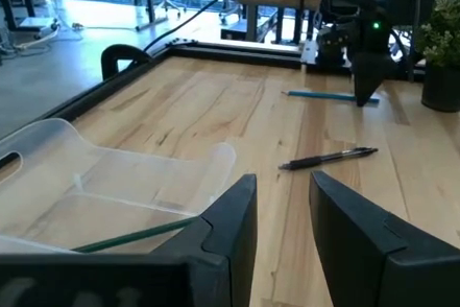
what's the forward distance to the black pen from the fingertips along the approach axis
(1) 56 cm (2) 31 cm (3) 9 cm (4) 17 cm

(2)

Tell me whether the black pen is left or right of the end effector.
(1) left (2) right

(2)

